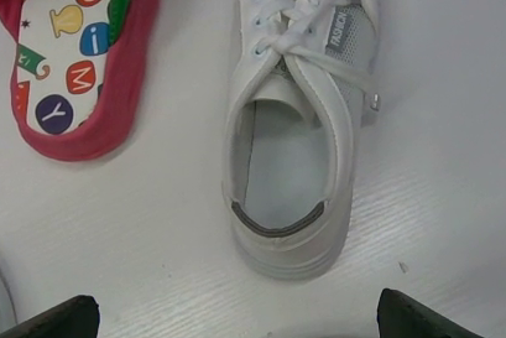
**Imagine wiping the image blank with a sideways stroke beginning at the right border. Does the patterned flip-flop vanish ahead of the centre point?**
No

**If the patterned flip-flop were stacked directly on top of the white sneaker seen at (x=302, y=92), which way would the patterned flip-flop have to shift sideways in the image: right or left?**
Right

